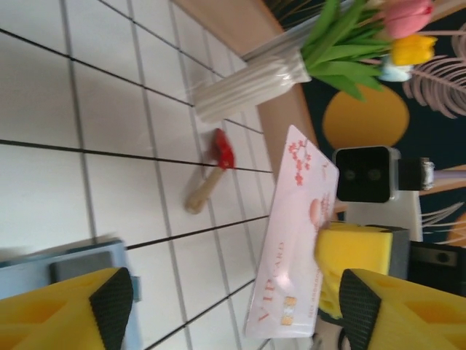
How much lateral travel brings the tool tip in line with the card seen at (291, 241) in meters? -> Right: 0.024 meters
Would moving the gripper 0.013 meters in its pointing direction leave it still before the card seen at (291, 241)? Return a boolean. -> True
